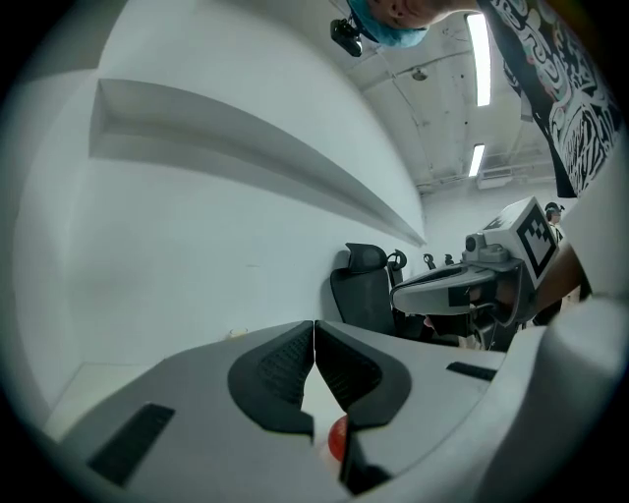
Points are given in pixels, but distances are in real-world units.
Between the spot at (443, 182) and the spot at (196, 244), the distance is 484.3 centimetres.
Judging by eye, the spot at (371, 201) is 105.5 centimetres from the camera.
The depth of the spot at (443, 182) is 295.7 centimetres.
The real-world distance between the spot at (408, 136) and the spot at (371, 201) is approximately 214.9 centimetres.
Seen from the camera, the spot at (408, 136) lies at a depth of 191.6 centimetres.
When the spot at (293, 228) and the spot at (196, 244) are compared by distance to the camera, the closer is the spot at (196, 244).
